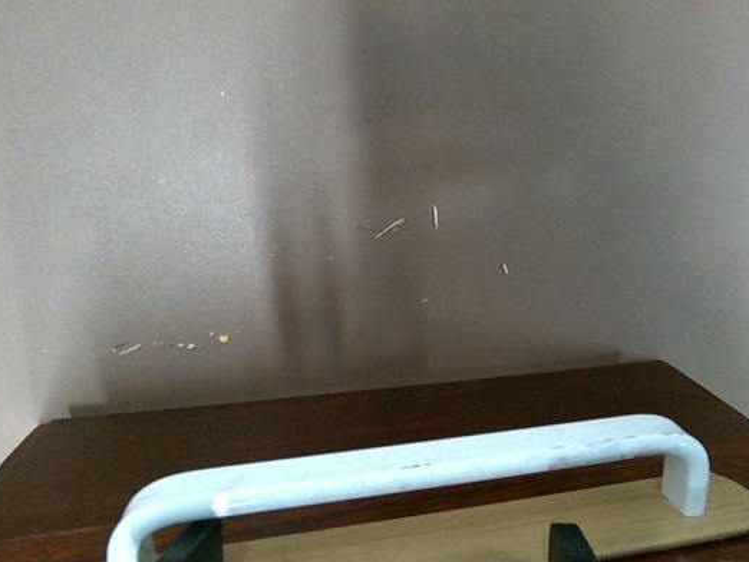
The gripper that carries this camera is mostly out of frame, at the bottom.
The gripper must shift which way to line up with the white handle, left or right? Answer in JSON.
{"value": "left"}
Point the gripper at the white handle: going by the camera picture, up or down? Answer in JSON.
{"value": "up"}
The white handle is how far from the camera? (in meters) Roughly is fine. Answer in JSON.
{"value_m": 0.14}
